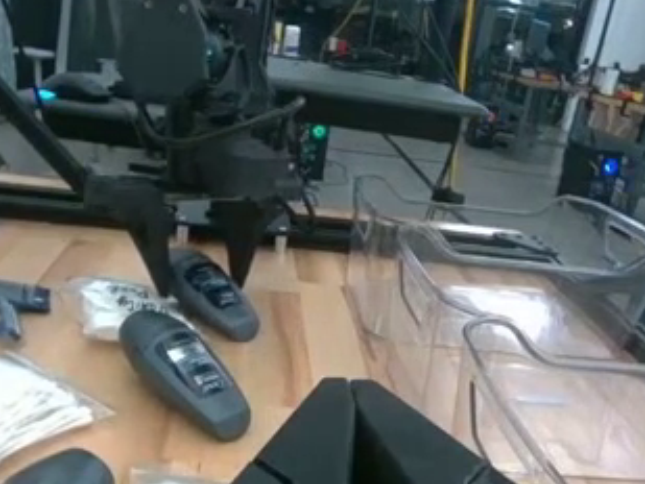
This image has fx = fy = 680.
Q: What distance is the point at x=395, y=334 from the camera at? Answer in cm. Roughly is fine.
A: About 51 centimetres.
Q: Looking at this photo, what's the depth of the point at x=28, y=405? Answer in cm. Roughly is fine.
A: Roughly 37 centimetres from the viewpoint.
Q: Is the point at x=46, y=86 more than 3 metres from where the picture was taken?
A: No.
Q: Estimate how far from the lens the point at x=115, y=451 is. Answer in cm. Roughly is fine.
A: Depth: 37 centimetres.
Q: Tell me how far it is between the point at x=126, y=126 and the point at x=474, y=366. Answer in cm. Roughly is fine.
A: It comes to 90 centimetres.
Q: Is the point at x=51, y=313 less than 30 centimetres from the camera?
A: No.
